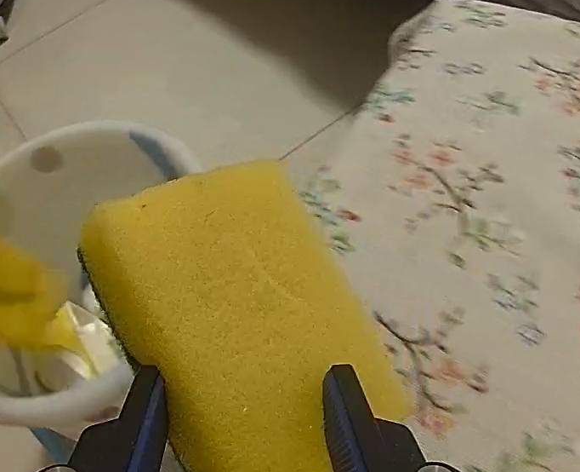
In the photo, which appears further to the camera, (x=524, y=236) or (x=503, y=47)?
(x=503, y=47)

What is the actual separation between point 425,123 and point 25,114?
2.337ft

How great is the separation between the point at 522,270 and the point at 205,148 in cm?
53.9

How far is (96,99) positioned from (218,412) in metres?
0.755

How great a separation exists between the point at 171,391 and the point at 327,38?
0.787m

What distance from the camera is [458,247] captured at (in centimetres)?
22.1

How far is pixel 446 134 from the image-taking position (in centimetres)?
26.1

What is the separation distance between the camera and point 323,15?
2.765 feet

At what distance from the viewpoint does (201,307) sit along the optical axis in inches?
4.65

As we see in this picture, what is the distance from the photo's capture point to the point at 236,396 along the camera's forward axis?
4.37 inches

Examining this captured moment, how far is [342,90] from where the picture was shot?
0.737 meters

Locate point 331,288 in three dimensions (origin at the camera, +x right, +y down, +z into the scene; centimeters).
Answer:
(1.1, 1.3, 13.4)

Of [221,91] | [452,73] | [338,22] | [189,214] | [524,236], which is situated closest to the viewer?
[189,214]

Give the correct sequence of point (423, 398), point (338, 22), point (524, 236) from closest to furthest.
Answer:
point (423, 398) < point (524, 236) < point (338, 22)

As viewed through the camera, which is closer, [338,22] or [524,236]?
[524,236]

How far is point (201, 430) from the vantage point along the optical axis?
0.353 feet

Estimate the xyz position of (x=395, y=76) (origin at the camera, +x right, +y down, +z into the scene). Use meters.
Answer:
(0.063, -0.093, 0.294)

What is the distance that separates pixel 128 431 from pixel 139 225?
2.13 inches

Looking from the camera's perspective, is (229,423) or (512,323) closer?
(229,423)

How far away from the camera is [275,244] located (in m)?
0.134

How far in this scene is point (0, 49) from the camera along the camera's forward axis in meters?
0.879

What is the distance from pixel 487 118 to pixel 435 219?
0.076 meters

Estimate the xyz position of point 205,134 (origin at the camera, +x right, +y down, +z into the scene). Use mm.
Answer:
(-115, -140, 704)
